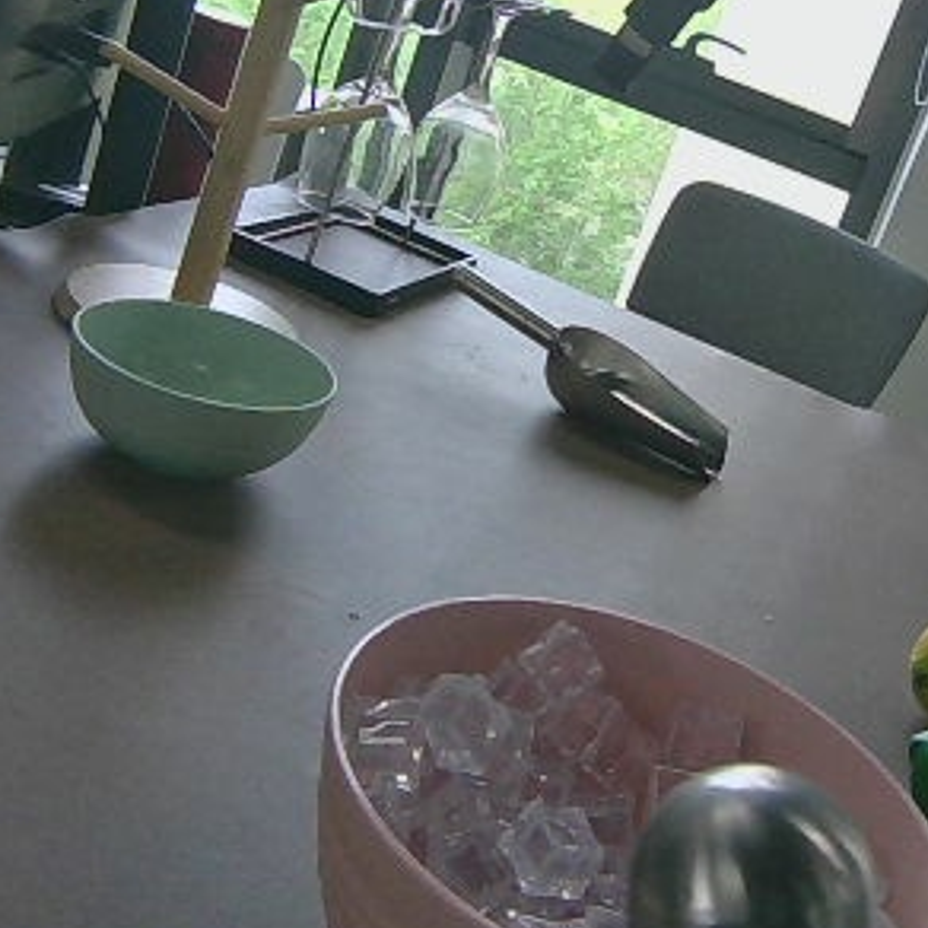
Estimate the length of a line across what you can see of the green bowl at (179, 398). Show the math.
Actual size: about 11.8 cm
Edge pixels: (71, 351), (309, 431)
Apparent size = sqrt((309 - 71)^2 + (431 - 351)^2) = 251 px
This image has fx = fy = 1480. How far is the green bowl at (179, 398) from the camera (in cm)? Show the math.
Depth = focal length * actual size / apparent size = 1480 * 11.8 / 251 = 69.6 cm
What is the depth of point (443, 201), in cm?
124.5
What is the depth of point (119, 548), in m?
0.657
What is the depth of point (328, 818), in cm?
41.4
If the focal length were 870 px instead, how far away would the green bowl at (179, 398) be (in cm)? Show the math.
Depth = focal length * actual size / apparent size = 870 * 11.8 / 251 = 40.9 cm
